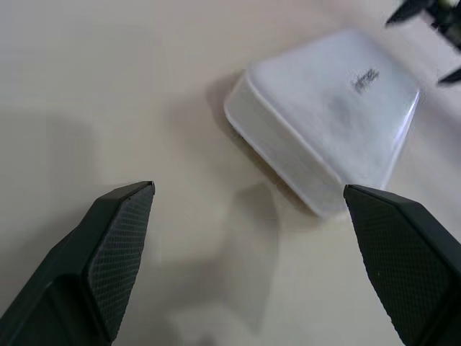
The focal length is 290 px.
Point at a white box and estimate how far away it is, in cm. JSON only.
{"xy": [324, 108], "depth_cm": 13.1}
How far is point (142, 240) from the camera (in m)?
0.089
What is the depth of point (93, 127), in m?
0.108
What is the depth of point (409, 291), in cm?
6.7
